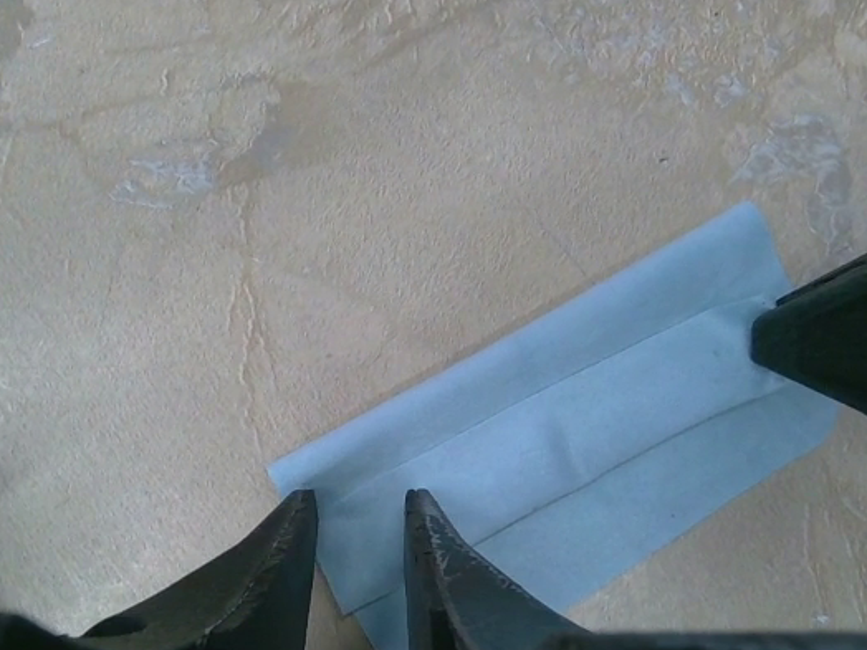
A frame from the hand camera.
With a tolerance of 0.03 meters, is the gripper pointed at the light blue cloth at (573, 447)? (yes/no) no
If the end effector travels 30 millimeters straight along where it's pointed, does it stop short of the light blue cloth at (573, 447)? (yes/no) no
